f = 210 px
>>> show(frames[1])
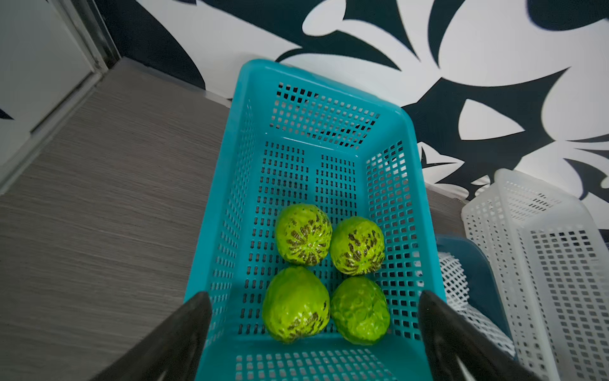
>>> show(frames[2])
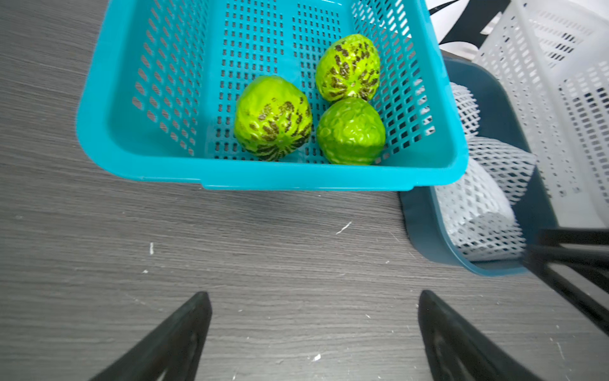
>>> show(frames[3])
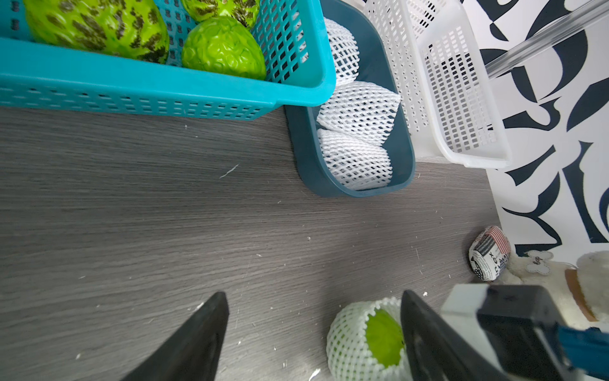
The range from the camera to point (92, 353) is 14.2 centimeters.
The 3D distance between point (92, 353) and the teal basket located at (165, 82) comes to 17.4 centimeters.
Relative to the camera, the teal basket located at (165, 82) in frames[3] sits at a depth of 10.9 centimeters.
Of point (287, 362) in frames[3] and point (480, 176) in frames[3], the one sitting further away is point (480, 176) in frames[3].
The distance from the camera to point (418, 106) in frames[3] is 28.5 centimeters.
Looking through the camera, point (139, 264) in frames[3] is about 16.5 centimeters away.
